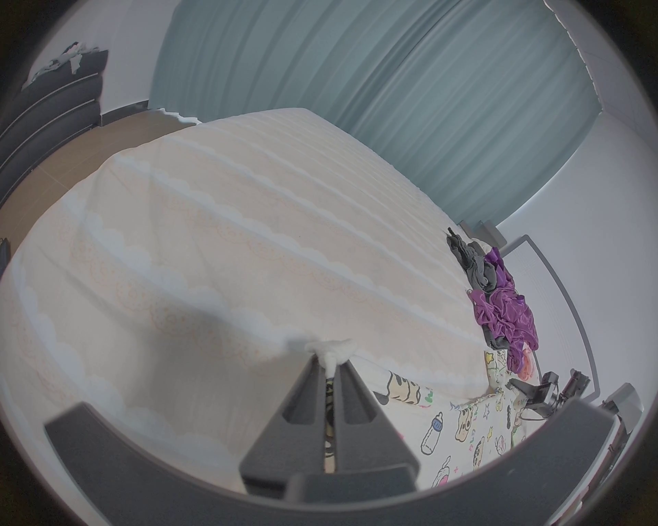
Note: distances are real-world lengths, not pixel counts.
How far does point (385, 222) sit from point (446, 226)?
0.592m

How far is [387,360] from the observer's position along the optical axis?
136 mm

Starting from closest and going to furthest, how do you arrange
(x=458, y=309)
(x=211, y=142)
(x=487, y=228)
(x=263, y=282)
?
(x=263, y=282), (x=211, y=142), (x=458, y=309), (x=487, y=228)

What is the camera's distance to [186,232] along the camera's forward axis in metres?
0.110

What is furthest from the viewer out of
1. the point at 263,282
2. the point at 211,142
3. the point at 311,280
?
the point at 211,142

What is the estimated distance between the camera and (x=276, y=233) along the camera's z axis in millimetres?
157

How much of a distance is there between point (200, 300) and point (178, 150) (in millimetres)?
194

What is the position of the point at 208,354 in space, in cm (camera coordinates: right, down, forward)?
(-6.5, 5.0, 7.9)

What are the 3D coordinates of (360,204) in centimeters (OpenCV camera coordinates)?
(5.4, -9.9, 29.2)

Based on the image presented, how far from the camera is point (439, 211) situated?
0.917 meters

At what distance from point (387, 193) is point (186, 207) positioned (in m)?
0.444

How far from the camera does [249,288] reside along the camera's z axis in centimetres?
11.5

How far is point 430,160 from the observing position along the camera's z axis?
3.516 ft

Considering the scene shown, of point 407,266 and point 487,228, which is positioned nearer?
point 407,266

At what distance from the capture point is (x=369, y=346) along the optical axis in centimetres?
13.7

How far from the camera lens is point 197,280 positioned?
9.8cm

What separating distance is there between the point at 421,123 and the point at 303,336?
4.564 feet

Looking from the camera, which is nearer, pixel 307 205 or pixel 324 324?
pixel 324 324

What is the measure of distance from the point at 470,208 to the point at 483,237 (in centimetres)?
37.1

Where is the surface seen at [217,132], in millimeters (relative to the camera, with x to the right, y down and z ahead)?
(-174, -206, 211)

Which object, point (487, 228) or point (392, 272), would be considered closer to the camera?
point (392, 272)

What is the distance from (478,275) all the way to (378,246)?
40.8 cm

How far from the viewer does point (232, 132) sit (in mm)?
233
